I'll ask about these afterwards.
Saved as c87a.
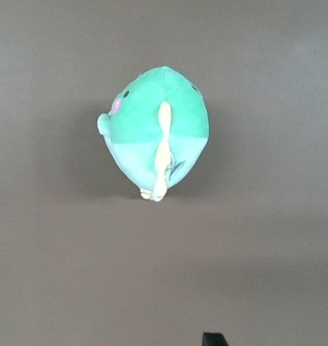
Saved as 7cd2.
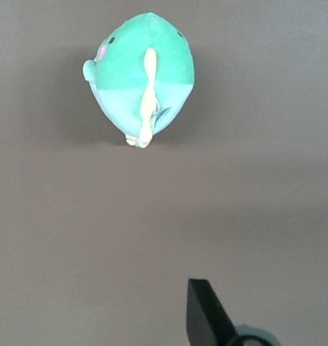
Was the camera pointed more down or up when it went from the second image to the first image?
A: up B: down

A

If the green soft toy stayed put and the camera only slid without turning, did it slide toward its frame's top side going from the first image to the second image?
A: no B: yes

A

